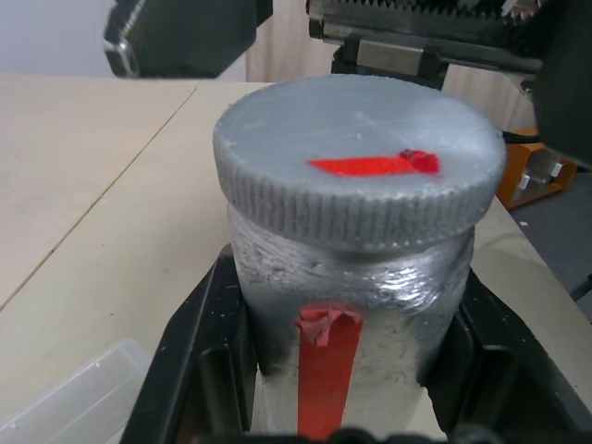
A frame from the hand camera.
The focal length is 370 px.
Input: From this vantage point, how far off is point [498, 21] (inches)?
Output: 3in
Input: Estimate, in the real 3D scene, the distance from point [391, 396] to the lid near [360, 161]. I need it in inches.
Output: 2in
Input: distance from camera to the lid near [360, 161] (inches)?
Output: 2in
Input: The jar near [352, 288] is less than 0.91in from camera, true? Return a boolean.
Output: false
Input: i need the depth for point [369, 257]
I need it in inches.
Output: 2in
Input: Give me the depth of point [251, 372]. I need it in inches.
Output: 3in
